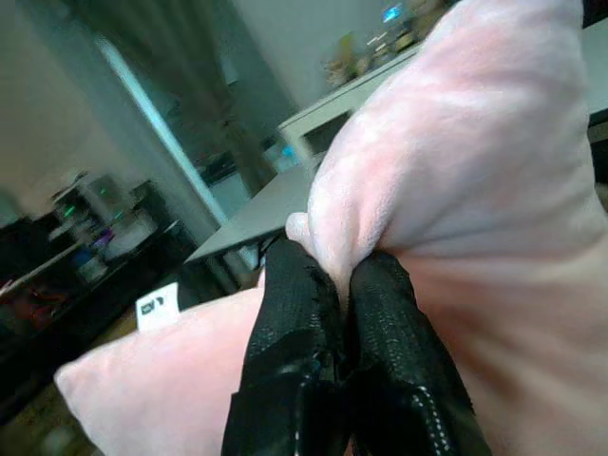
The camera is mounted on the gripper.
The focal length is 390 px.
> How far away from the viewer does the spot at pixel (578, 61) sit? Answer in a sentence.
The spot at pixel (578, 61) sits about 10.5 centimetres away.
> Estimate depth: the spot at pixel (476, 25). Tell me briefly.
About 10.4 centimetres from the camera.
> How far away from the viewer does the spot at pixel (519, 287) sit? Tell me briefly.
Estimated at 10.9 centimetres.
> Give me the depth of the spot at pixel (511, 241). Answer in a sentence.
That's 10.6 centimetres.
> Where along the depth axis is the spot at pixel (539, 303), counting from the camera? Tell me briefly.
Looks like 11.0 centimetres.
> Tell me the distance from the viewpoint to the spot at pixel (423, 105). Tell me briefly.
9.7 centimetres, roughly.
> Find the distance between the spot at pixel (511, 241) and the spot at pixel (423, 105). Tell me briefly.
Close to 4.5 centimetres.
> What depth would a depth sensor at the camera report for the spot at pixel (542, 300)? Tell me briefly.
Somewhere near 10.9 centimetres.
